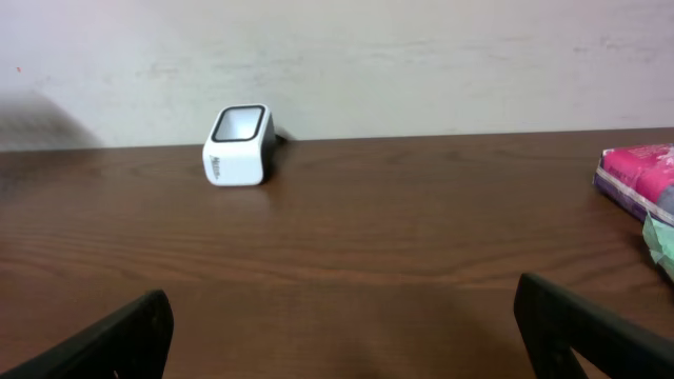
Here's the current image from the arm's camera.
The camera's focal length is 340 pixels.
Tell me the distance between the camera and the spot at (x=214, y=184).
51.2 cm
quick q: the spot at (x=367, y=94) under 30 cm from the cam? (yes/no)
No
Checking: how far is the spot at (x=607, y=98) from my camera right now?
53.0 cm
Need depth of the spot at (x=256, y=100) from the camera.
58.7 cm
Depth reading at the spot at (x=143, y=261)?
37.6 cm
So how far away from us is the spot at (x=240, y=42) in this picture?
53.7 cm
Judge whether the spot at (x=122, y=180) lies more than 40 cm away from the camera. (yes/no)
Yes
